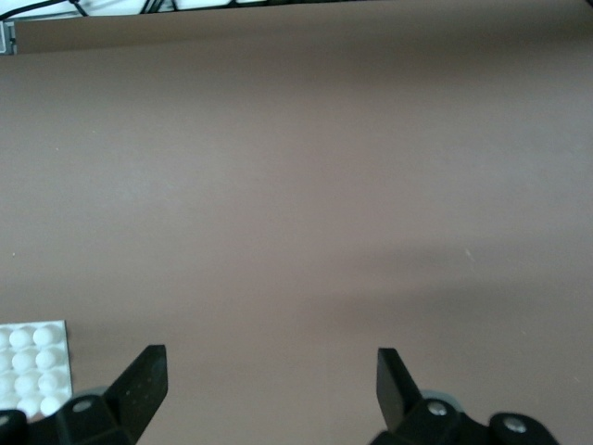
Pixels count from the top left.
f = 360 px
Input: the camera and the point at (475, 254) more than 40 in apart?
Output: nope
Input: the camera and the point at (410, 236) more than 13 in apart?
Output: yep
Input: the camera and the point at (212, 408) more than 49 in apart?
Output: nope
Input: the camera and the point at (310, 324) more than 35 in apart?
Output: nope
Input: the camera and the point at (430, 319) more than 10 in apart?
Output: yep
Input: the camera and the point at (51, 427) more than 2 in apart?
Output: yep
